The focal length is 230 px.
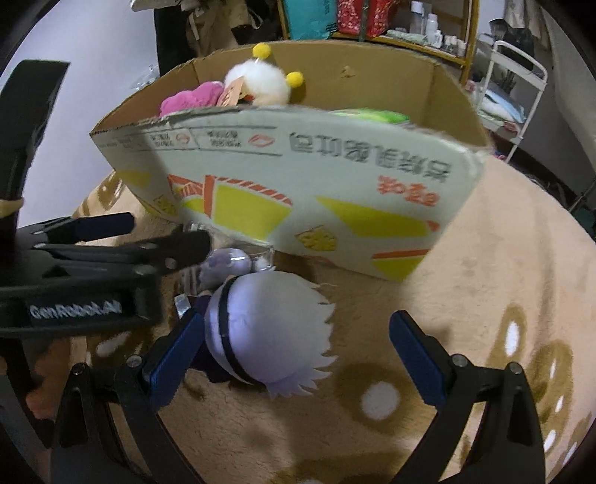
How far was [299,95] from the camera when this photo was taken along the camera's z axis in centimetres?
18.4

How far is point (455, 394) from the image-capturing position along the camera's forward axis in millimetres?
48

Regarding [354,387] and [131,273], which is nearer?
[131,273]

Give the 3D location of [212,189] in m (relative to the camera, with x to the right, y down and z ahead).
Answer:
(-0.047, -0.032, 0.120)

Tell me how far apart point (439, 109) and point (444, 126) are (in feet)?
0.09

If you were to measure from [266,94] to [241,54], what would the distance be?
0.210 feet

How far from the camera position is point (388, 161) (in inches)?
2.69

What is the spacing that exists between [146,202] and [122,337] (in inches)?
4.94

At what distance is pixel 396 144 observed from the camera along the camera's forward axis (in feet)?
0.20

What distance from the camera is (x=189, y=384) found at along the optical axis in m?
0.14

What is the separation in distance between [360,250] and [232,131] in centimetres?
8.9

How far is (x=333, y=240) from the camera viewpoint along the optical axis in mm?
124

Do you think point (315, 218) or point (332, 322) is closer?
point (315, 218)

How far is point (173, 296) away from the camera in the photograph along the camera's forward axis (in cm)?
16.5

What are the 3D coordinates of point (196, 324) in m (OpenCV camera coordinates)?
(-0.047, 0.036, 0.096)

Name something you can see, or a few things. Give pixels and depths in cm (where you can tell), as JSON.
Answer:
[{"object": "beige patterned rug", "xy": [502, 298]}, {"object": "white rack", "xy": [522, 75]}, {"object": "pink plush", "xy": [190, 97], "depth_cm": 15.2}, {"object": "clear bag", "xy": [223, 266]}, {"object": "open cardboard box", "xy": [298, 174], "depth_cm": 8.9}]

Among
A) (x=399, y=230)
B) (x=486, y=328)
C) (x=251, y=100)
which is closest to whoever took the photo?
(x=399, y=230)

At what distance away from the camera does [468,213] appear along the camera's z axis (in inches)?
6.65
